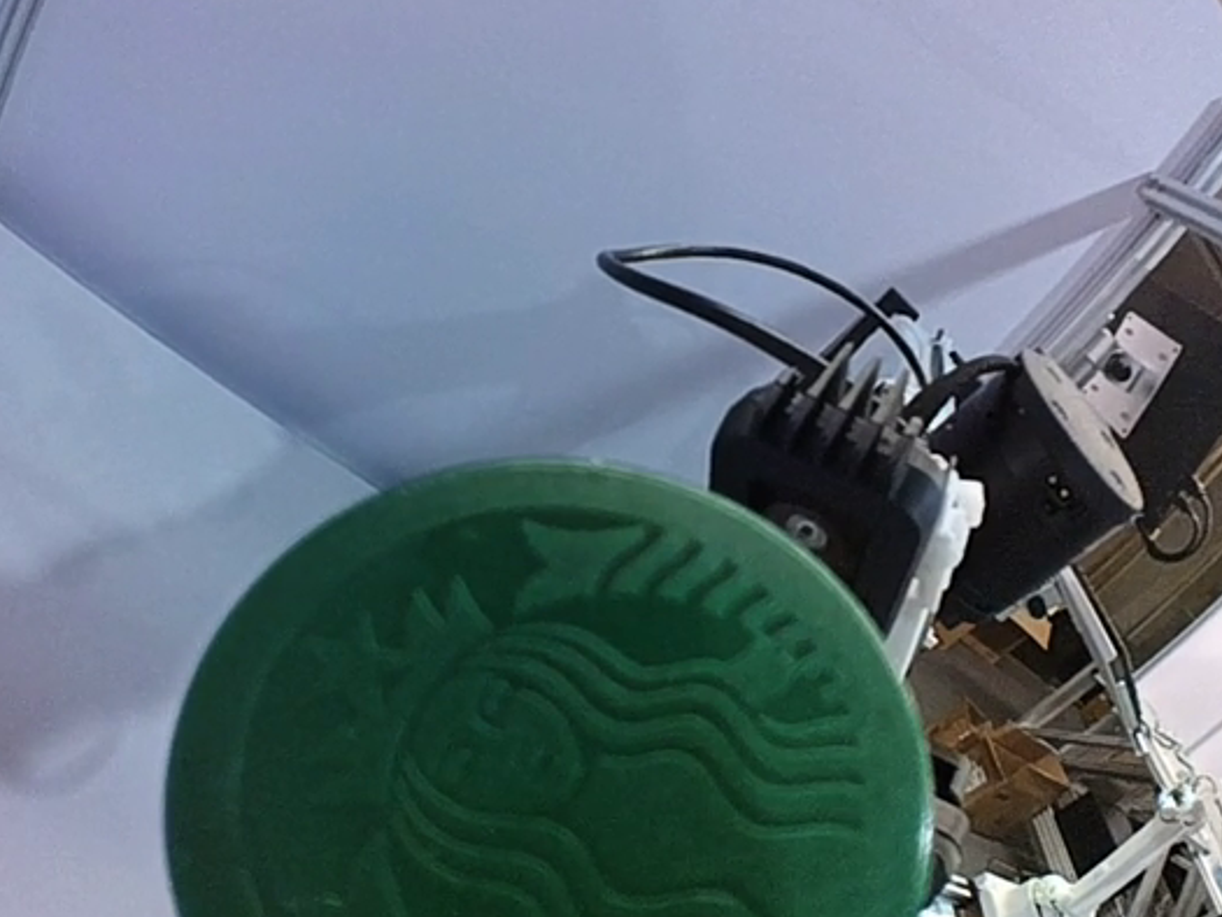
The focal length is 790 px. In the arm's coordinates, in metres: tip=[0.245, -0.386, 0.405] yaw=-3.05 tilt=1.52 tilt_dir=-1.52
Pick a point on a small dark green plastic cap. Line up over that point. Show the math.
Small dark green plastic cap: at (555, 711)
Spot straight below the gripper: below the picture
Error right in the picture ≈ -0.022 m
Error up in the picture ≈ -0.012 m, after correcting for the viewing angle (in raw pixels, the point is above the landing spot)
Picture right, in the arm's axes = (cos(yaw), sin(yaw)) = (cos(-3.05), sin(-3.05)) = (-0.996, -0.091)
Picture up, in the arm's axes = (-sin(yaw), cos(yaw)) = (0.091, -0.996)
Move = error right · picture right + error up · picture up = -0.022 · (-0.996, -0.091) + (-0.012) · (0.091, -0.996) = (0.021, 0.014) m
Target = tip + move = (0.245, -0.386) + (0.021, 0.014) = (0.266, -0.372) m
Length of the move = √(0.021² + 0.014²) = 0.025 m
Lined up before moving (within 0.02 m)? 0.025 ≥ 0.02, so no
